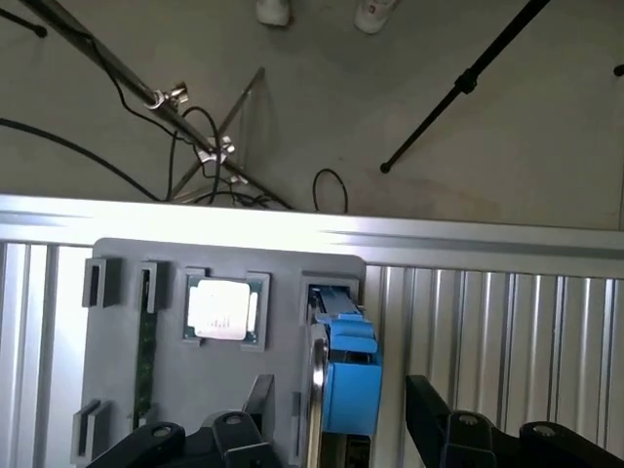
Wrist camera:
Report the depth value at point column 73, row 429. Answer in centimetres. The camera sees point column 73, row 429 at a depth of 26.5 centimetres.
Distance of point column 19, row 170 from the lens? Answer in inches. The distance from the camera to point column 19, row 170 is 44.2 inches.
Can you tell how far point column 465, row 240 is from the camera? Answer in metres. Point column 465, row 240 sits 0.299 metres from the camera.
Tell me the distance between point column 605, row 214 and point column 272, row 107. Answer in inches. The straight-line distance between point column 605, row 214 and point column 272, row 107 is 40.9 inches.
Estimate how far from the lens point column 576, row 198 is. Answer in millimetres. Point column 576, row 198 sits 1131 millimetres from the camera.
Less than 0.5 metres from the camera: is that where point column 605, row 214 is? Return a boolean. false
